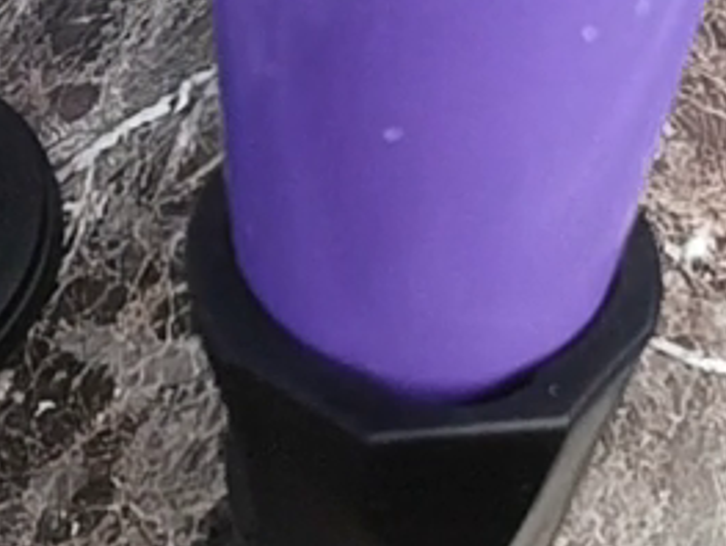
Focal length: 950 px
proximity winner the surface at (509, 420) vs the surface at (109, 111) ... the surface at (509, 420)
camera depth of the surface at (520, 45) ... 0.052 m
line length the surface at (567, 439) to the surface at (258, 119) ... 0.035 m
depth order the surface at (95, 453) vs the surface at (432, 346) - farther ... the surface at (95, 453)
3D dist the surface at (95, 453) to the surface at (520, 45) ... 0.223 m
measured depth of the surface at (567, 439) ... 0.073 m
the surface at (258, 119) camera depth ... 0.062 m
